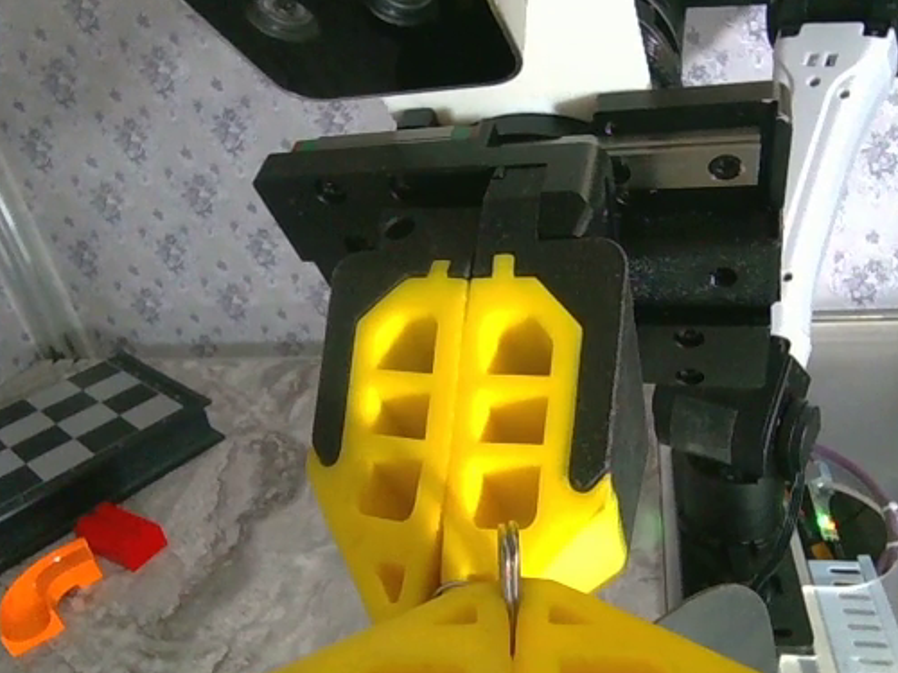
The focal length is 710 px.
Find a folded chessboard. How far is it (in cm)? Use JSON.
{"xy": [42, 451], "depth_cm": 58.1}
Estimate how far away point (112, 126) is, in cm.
74.3
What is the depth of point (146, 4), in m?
0.674
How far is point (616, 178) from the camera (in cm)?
13.3
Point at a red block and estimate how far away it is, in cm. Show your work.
Pixel: (124, 537)
Edges: (110, 560), (132, 511)
Apparent size = √((132 − 110)² + (560 − 511)²) = 54 px
Physical size ≈ 3.7 cm
Distance from the camera = focal length × physical size / apparent size = 710 × 3.7 / 54 = 48.6 cm
